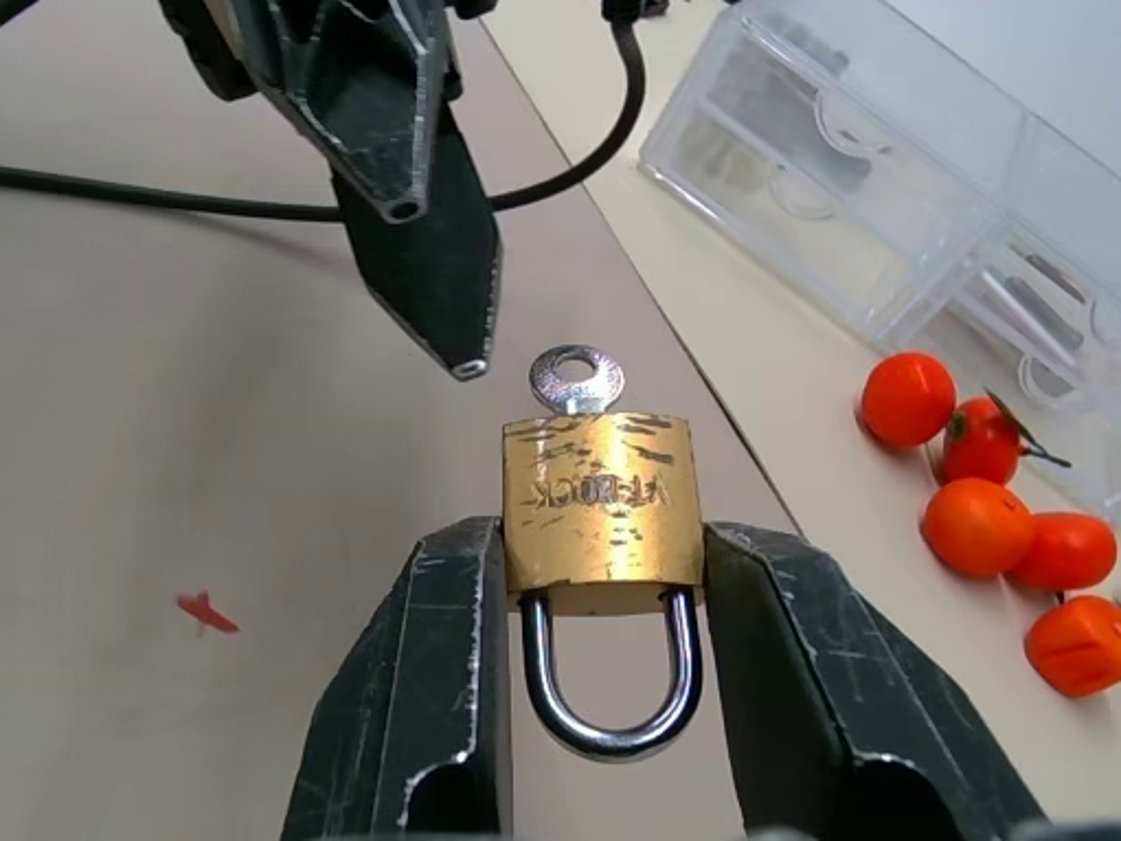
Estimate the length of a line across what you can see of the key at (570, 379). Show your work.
Physical span ≈ 1.3 cm
Opposite edges: (529, 379), (624, 379)
Apparent span = 624 − 529 = 95 px
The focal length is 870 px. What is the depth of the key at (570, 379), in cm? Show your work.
Depth = focal length × physical span / apparent span = 870 × 1.3 / 95 = 11.9 cm
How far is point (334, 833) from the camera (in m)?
0.062
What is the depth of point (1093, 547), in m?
0.357
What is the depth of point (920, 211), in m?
0.401
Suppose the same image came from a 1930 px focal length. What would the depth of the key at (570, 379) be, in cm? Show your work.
Depth = focal length × physical span / apparent span = 1930 × 1.3 / 95 = 26.4 cm
